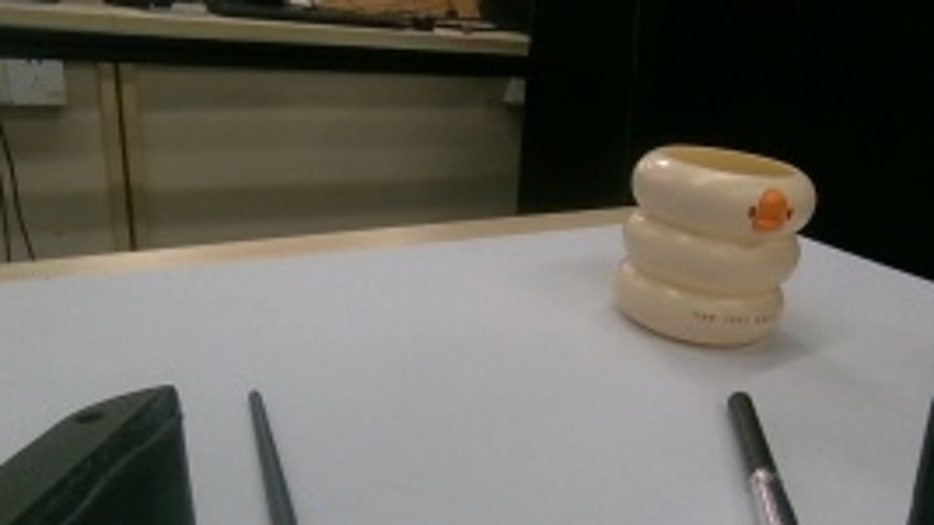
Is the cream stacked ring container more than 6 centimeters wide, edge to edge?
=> yes
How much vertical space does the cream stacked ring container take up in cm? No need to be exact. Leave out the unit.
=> 10
